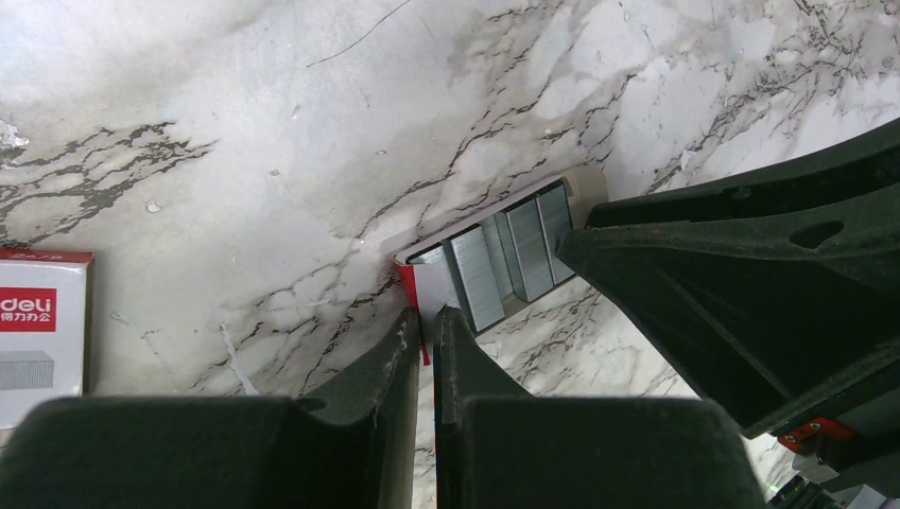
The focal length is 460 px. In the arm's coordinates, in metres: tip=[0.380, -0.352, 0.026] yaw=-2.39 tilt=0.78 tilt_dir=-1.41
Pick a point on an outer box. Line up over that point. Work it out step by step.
Outer box: pixel (45, 276)
Where the gripper would land: (420, 309)
Offset right in the image ~ -0.092 m
Offset up in the image ~ 0.027 m
Image right, in the arm's axes = (cos(yaw), sin(yaw)) = (cos(-2.39), sin(-2.39)) = (-0.731, -0.683)
Image up, in the arm's axes = (-sin(yaw), cos(yaw)) = (0.683, -0.731)
Move = offset right * image right + offset up * image up = -0.092 * (-0.731, -0.683) + 0.027 * (0.683, -0.731) = (0.086, 0.043) m
Goal = tip + move = (0.380, -0.352) + (0.086, 0.043) = (0.466, -0.309) m
Distance to move = sqrt(0.086**2 + 0.043**2) = 0.096 m
Already lined up (within 0.02 m)? 0.096 >= 0.02, so no
